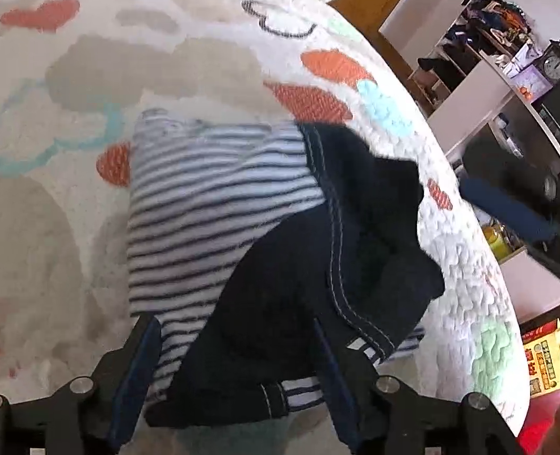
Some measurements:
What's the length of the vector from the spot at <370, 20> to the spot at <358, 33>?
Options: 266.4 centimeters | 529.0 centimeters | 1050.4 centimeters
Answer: 266.4 centimeters
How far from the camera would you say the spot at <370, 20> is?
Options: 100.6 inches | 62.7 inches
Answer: 100.6 inches
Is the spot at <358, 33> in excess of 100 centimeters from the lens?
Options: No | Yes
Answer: No
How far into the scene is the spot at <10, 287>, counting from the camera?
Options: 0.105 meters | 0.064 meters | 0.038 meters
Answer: 0.105 meters
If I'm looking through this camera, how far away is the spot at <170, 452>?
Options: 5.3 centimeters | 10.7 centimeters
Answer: 10.7 centimeters
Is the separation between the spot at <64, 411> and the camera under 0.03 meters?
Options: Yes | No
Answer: No
